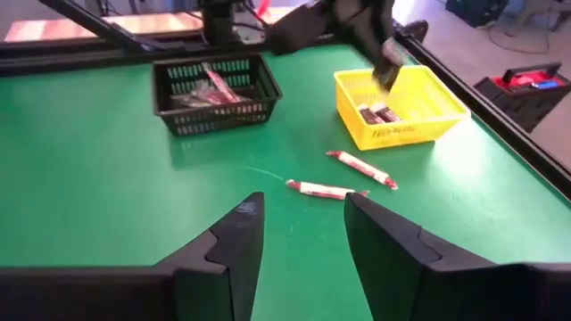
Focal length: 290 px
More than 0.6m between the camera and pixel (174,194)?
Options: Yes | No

No

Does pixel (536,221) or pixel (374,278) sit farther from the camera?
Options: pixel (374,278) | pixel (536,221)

pixel (536,221)

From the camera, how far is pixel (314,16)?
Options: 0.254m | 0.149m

0.254m

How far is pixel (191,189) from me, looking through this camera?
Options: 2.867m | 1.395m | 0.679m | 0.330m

0.330m

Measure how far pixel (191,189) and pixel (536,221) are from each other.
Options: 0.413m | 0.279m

0.413m

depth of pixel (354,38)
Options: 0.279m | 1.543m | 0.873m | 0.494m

0.279m

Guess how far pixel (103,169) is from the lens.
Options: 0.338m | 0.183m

0.338m

